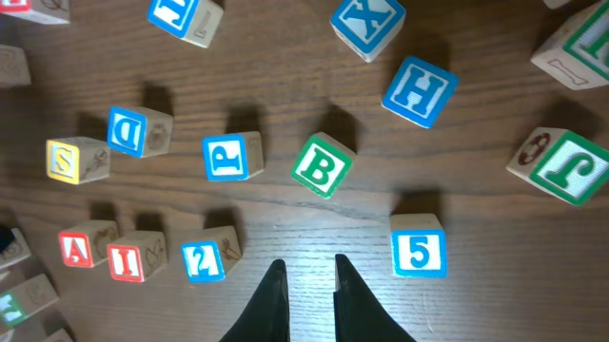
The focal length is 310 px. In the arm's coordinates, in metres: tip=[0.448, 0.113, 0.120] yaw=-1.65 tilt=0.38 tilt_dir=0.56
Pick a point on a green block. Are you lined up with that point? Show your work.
Green block: pixel (324, 161)
Where the gripper would land: (344, 197)
Error right in the image ≈ -0.009 m
Error up in the image ≈ 0.028 m
Image right, in the arm's axes = (cos(yaw), sin(yaw)) = (cos(-1.65), sin(-1.65)) = (-0.079, -0.997)
Image up, in the arm's axes = (-sin(yaw), cos(yaw)) = (0.997, -0.079)
Move = error right × image right + error up × image up = -0.009 × (-0.079, -0.997) + 0.028 × (0.997, -0.079) = (0.029, 0.007) m
New position = tip + move = (0.448, 0.113) + (0.029, 0.007) = (0.477, 0.120) m
Distance to move = √(0.029² + 0.007²) = 0.030 m
Lined up (within 0.02 m)? 0.030 ≥ 0.02, so no
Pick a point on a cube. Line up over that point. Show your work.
Cube: pixel (559, 161)
Where the gripper would land: (344, 197)
Error right in the image ≈ 0.113 m
Error up in the image ≈ 0.032 m
Image right, in the arm's axes = (cos(yaw), sin(yaw)) = (cos(-1.65), sin(-1.65)) = (-0.079, -0.997)
Image up, in the arm's axes = (-sin(yaw), cos(yaw)) = (0.997, -0.079)
Move = error right × image right + error up × image up = 0.113 × (-0.079, -0.997) + 0.032 × (0.997, -0.079) = (0.023, -0.115) m
New position = tip + move = (0.448, 0.113) + (0.023, -0.115) = (0.471, -0.002) m
Distance to move = √(0.023² + (-0.115)²) = 0.117 m
Already lined up (within 0.02 m)? 0.117 ≥ 0.02, so no
